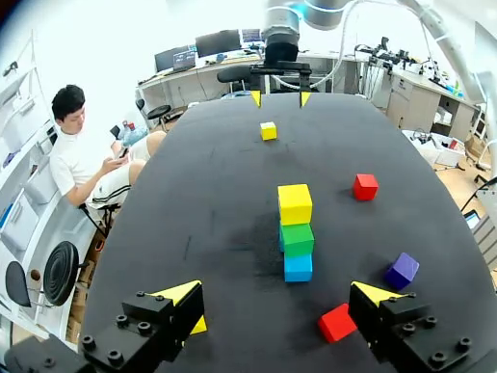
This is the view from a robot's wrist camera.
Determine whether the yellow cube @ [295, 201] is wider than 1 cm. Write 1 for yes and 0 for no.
1

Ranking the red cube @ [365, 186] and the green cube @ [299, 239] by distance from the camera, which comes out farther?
the red cube

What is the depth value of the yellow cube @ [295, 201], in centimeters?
19.4 cm

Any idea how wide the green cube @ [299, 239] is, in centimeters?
3.1 cm

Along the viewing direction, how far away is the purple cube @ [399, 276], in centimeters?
19.7 cm

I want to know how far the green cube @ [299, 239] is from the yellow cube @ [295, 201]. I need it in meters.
0.038 m

